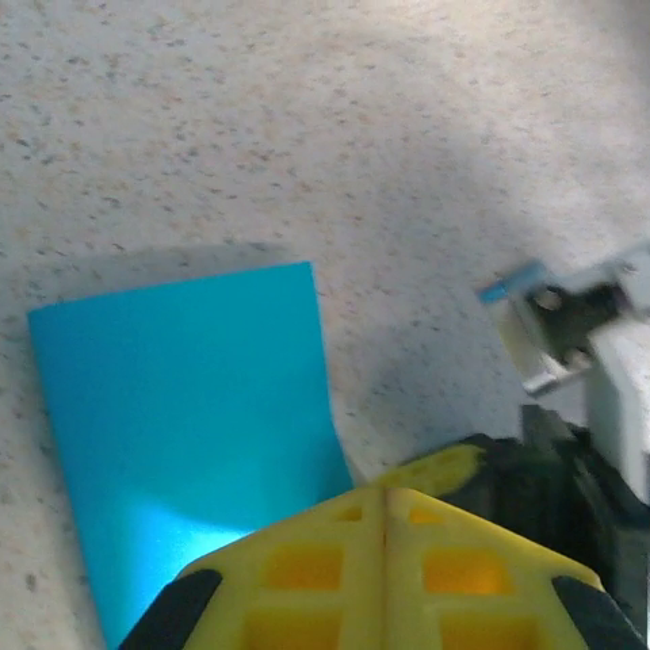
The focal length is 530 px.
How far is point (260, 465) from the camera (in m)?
0.182
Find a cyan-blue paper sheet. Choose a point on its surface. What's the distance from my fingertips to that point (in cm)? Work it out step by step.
Where the fingertips would meet: at (385, 518), depth ≈ 9.3 cm
Cyan-blue paper sheet: at (186, 389), depth ≈ 17.0 cm
Forward = object depth - fingertip depth = 17.0 - 9.3 = 7.7 cm
Right of the fingertips ≈ -6.3 cm
Down from the fingertips ≈ -1.3 cm
Straight-line distance = sqrt(forward^2 + right^2 + down^2) = sqrt(7.7^2 + (-6.3)^2 + (-1.3)^2) = 10.0 cm
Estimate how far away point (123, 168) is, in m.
0.180
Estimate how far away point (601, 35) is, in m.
0.424
